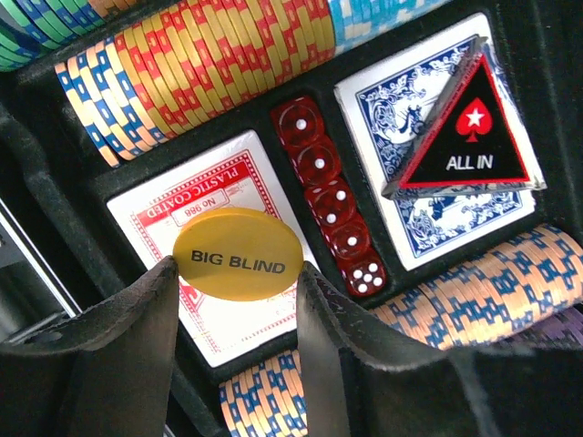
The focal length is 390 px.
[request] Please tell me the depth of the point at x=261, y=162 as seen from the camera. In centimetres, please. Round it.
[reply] 16
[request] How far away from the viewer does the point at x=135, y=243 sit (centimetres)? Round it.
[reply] 15
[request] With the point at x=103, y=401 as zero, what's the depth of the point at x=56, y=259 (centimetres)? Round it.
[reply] 6
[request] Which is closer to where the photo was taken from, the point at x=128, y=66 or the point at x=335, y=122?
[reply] point at x=128, y=66
